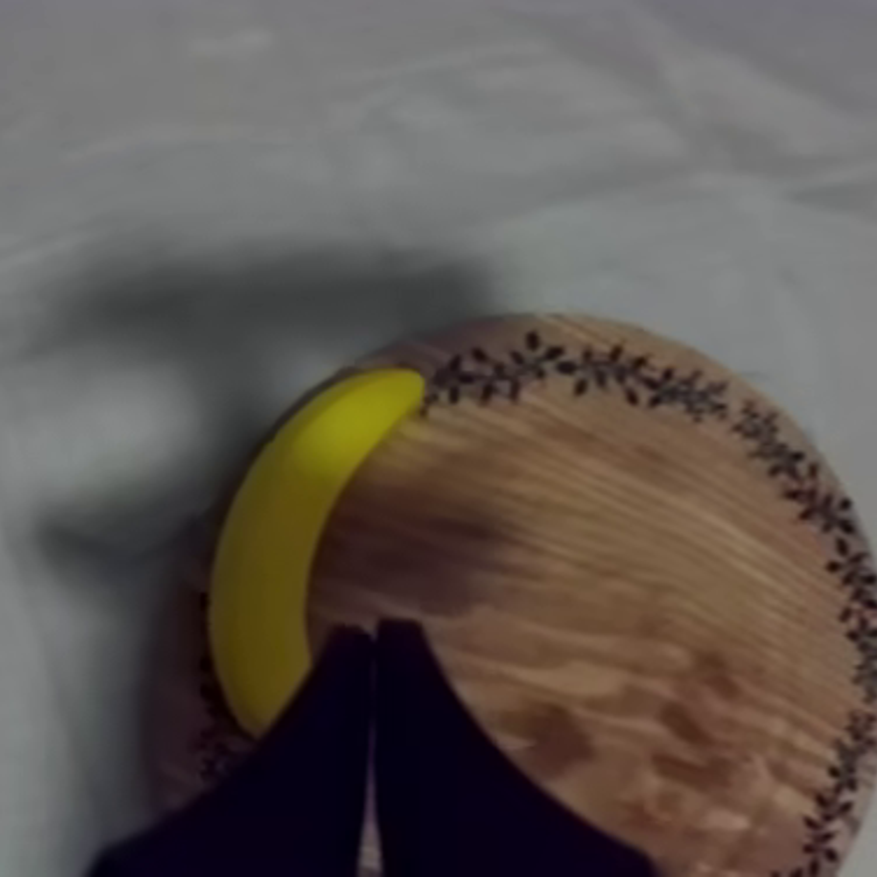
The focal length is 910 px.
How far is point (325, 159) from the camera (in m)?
0.351
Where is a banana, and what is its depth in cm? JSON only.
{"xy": [341, 425], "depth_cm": 30.1}
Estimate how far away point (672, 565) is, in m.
0.348
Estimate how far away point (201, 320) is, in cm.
33.4
